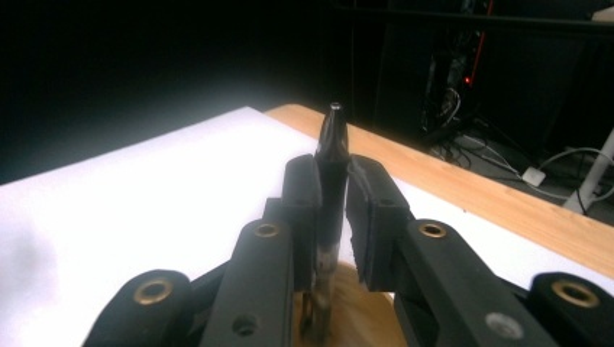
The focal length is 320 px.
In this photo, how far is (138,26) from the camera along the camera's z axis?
0.617m

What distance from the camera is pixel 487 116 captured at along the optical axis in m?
1.657

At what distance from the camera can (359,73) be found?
4.393 feet

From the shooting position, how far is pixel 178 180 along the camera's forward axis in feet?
1.210

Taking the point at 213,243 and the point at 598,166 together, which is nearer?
the point at 213,243

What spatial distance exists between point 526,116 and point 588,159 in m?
0.325

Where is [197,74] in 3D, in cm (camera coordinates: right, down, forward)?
(-26.0, -23.6, 74.9)

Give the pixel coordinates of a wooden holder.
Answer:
(355,310)

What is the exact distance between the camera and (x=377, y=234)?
0.080m

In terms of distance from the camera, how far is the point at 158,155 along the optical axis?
423 millimetres

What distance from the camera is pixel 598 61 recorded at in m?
1.125

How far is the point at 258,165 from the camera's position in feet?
1.268

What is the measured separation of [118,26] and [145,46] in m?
0.059

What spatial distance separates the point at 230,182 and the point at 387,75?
1.176 metres

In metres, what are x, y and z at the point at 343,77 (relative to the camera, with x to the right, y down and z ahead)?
(0.158, -0.405, 1.328)

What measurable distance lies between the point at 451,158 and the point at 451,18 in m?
0.916

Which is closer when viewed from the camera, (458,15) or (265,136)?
(265,136)

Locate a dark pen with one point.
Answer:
(332,145)

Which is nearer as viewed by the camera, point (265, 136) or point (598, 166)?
point (265, 136)
